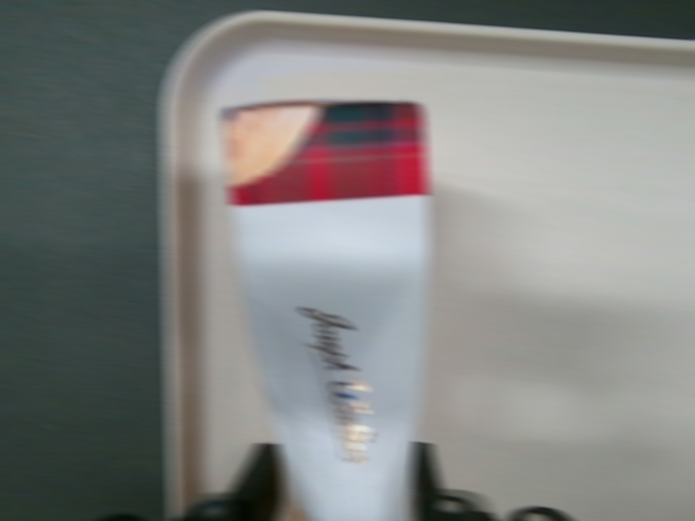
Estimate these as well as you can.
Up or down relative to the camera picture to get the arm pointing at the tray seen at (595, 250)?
up
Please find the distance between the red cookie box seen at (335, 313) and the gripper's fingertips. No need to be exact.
8 cm
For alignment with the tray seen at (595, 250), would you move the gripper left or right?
right
